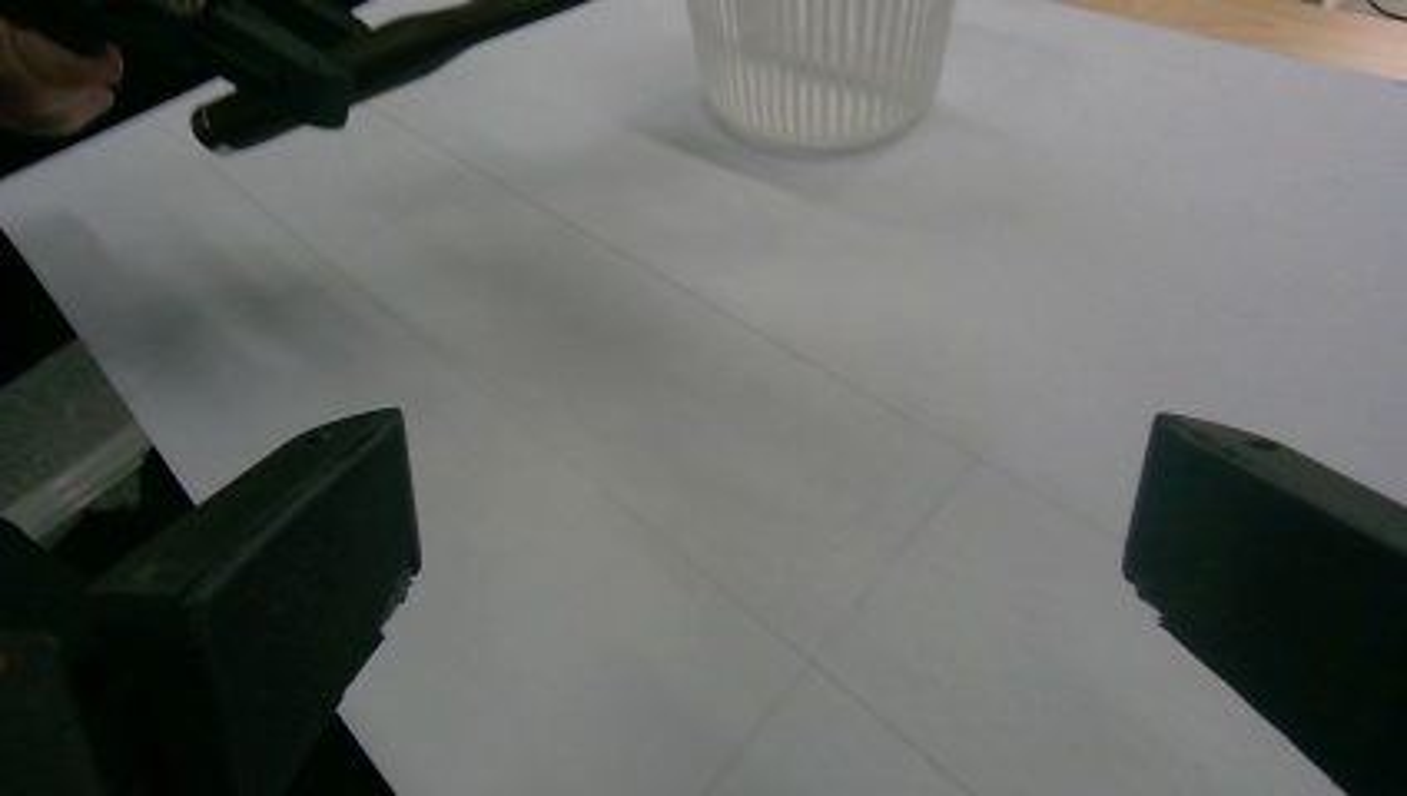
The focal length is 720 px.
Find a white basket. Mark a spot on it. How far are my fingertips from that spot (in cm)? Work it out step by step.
Where the fingertips would meet: pixel (759, 439), depth ≈ 11.2 cm
White basket: pixel (817, 67), depth ≈ 32.3 cm
Ahead = object depth - fingertip depth = 32.3 - 11.2 = 21.1 cm
Right of the fingertips ≈ 4.3 cm
Down from the fingertips ≈ -15.4 cm
Total distance = sqrt(ahead^2 + right^2 + down^2) = sqrt(21.1^2 + 4.3^2 + (-15.4)^2) = 26.5 cm
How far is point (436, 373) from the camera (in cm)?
30.9
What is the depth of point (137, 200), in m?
0.419
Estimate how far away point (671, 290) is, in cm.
32.1
